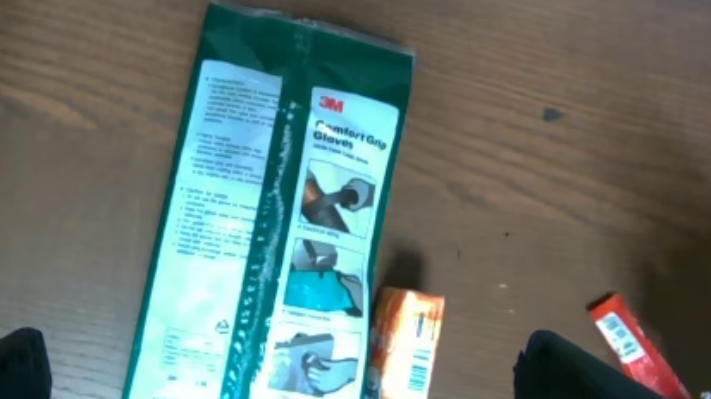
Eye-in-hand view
**Is the green glove package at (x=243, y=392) to the gripper's left or to its right?**
Left.

**does the small orange box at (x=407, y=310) fall within 0.3 m of gripper tips
Write 1 for yes and 0 for no.**
1

**Given the wrist camera frame, should the end effector be moved up or down to point directly at the green glove package?**
Down.

**Tell me the along-axis distance from the gripper's tips to the green glove package.**
About 0.152 m.

